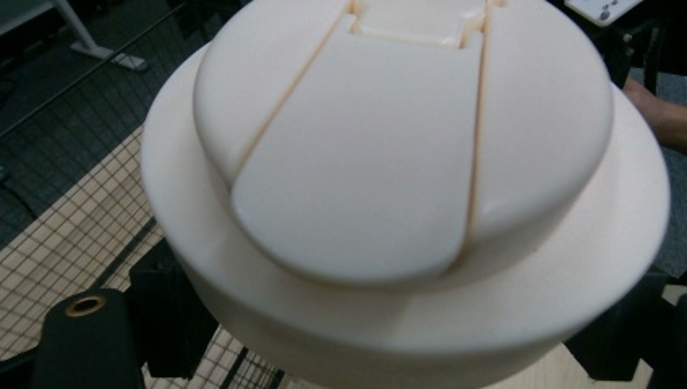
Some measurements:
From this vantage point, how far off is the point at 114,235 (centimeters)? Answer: The distance from the camera to the point at 114,235 is 38.2 cm.
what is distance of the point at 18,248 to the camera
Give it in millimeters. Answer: Relative to the camera, the point at 18,248 sits at a depth of 377 mm.
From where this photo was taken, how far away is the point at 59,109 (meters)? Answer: The z-distance from the camera to the point at 59,109 is 1.524 m.
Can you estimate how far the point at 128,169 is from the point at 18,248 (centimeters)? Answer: Straight-line distance, the point at 18,248 to the point at 128,169: 13.6 cm.
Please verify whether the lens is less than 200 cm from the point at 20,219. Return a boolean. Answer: True
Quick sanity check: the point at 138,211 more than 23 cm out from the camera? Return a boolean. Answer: True
